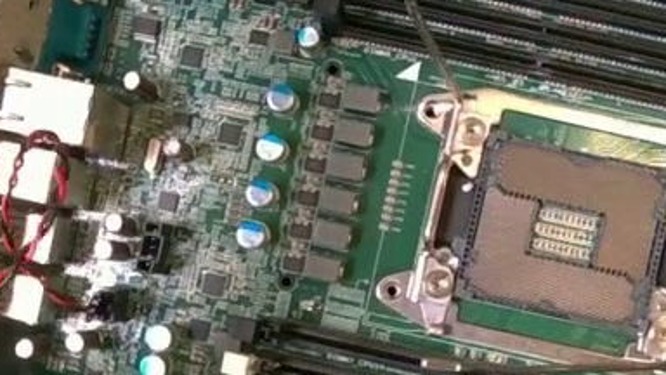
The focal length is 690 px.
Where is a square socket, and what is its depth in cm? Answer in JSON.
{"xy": [568, 231], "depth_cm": 20.7}
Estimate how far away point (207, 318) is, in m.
0.211
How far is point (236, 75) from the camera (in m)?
0.210
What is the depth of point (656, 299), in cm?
20.6
